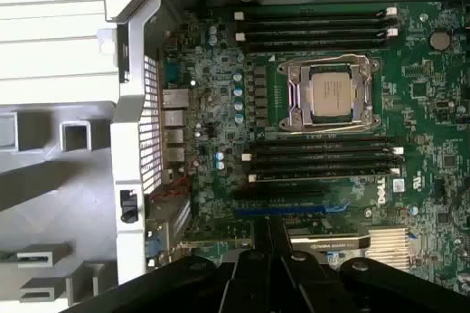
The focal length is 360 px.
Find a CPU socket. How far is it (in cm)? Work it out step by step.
Pixel: (329, 88)
Edge pixels: (289, 95), (371, 92)
Size in the image = √((371 − 289)² + (95 − 92)²) = 82 px
Actual size ≈ 8.2 cm
Distance from the camera = focal length × actual size / size in the image = 360 × 8.2 / 82 = 36.0 cm
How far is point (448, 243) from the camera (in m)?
0.360
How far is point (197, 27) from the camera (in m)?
0.357
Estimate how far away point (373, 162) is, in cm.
35.4
